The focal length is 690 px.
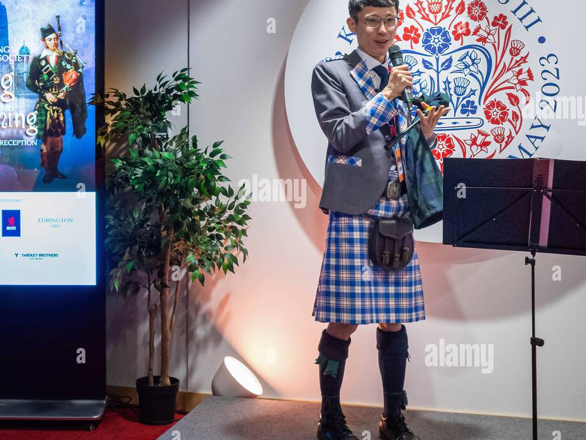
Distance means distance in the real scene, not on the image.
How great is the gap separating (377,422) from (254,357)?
2.56ft

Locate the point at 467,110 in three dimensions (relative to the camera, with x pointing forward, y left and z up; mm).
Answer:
(3557, -887, 560)

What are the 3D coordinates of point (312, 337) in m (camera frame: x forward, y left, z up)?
(3.75, -0.11, -0.64)

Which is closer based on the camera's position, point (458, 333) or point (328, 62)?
point (328, 62)

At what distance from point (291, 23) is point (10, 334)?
7.32 ft

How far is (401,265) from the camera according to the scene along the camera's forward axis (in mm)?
2962

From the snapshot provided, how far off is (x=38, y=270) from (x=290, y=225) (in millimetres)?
1343

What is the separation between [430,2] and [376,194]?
48.6 inches

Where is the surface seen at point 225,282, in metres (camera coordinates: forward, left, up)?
(3.85, 0.38, -0.35)

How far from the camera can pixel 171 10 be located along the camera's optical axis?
386 cm

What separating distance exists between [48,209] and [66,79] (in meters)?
0.68

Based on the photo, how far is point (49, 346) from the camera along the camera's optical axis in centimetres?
361

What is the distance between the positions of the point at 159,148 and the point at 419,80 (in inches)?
54.6

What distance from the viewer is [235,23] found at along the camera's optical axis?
3.80 meters

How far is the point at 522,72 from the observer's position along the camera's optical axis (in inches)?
138

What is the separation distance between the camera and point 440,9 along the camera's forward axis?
3559 millimetres

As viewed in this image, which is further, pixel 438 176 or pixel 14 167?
pixel 14 167

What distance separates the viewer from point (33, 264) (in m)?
3.53

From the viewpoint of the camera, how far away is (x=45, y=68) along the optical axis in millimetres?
3522

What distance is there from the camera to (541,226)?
256cm
